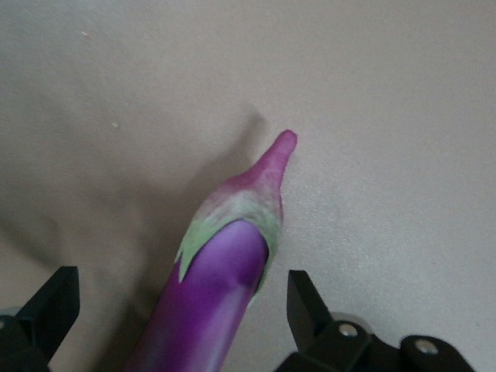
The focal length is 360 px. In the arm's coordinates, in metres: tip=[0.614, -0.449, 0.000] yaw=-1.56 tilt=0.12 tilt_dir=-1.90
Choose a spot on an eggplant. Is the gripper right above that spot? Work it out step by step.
Eggplant: at (216, 286)
Spot straight below the gripper: (183, 290)
Error right in the picture ≈ 0.010 m
Error up in the picture ≈ 0.019 m
Picture right, in the arm's axes = (cos(yaw), sin(yaw)) = (cos(-1.56), sin(-1.56)) = (0.011, -1.000)
Picture up, in the arm's axes = (-sin(yaw), cos(yaw)) = (1.000, 0.011)
Move = error right * picture right + error up * picture up = 0.010 * (0.011, -1.000) + 0.019 * (1.000, 0.011) = (0.019, -0.010) m
Goal = tip + move = (0.614, -0.449) + (0.019, -0.010) = (0.633, -0.459) m
Distance to move = sqrt(0.019^2 + (-0.010)^2) = 0.021 m
Lined up (within 0.02 m)? 0.021 >= 0.02, so no
